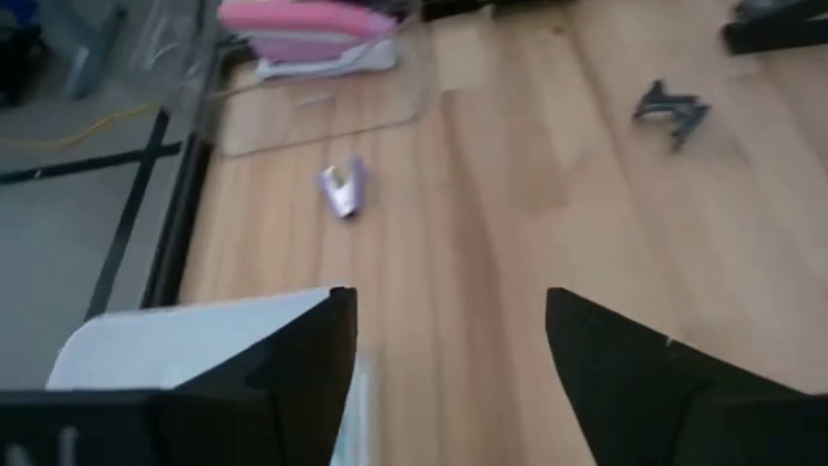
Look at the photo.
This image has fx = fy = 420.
- Gripper-view vertical move to the pink stapler near column 312, row 38: up
- tool tip to the purple stapler remover: 0.301 m
- the pink stapler near column 312, row 38 along-axis offset from fingertips: 0.366 m
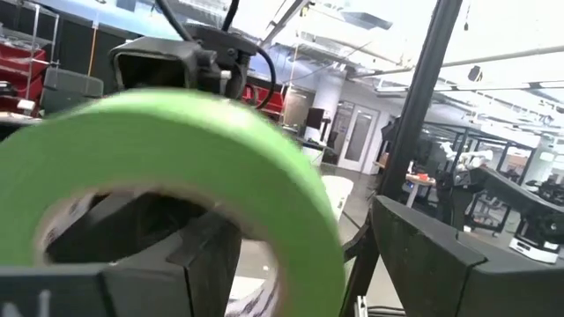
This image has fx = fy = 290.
- Gripper-view vertical move to the green tape roll: up
